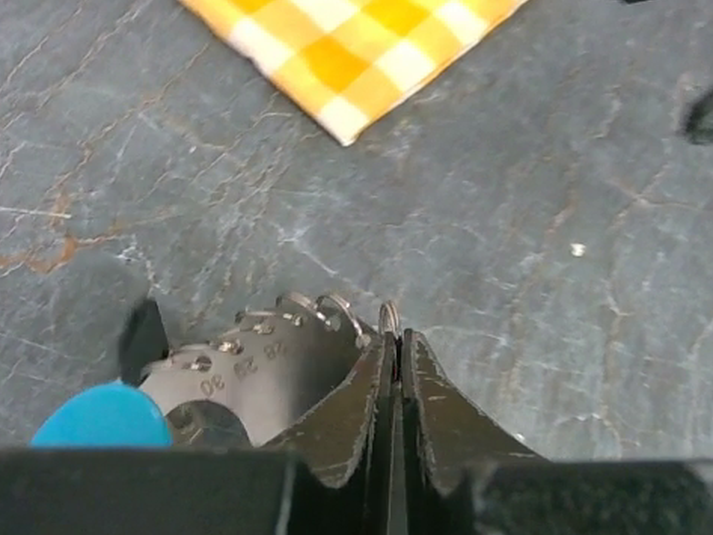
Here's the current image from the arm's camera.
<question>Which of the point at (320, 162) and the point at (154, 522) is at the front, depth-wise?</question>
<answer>the point at (154, 522)</answer>
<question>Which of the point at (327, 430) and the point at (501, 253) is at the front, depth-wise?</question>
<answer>the point at (327, 430)</answer>
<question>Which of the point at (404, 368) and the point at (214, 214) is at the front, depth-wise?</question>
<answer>the point at (404, 368)</answer>
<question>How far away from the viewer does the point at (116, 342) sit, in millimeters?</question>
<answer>around 205 millimetres</answer>
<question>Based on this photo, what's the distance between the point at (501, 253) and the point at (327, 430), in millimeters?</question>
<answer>around 188 millimetres</answer>
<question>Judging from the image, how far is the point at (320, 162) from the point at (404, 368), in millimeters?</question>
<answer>around 148 millimetres</answer>
